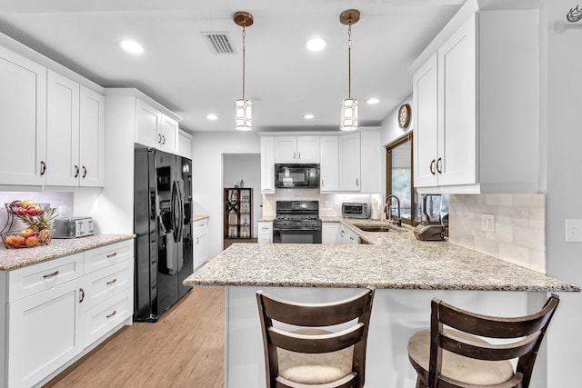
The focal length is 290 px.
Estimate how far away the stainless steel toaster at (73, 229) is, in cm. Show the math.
Opposite edges: (51, 228), (94, 227)
Physical size ≈ 37.5 cm
Size in the image = √((94 − 51)² + (228 − 227)²) = 43 px
Depth = focal length × physical size / size in the image = 290 × 37.5 / 43 = 252.9 cm
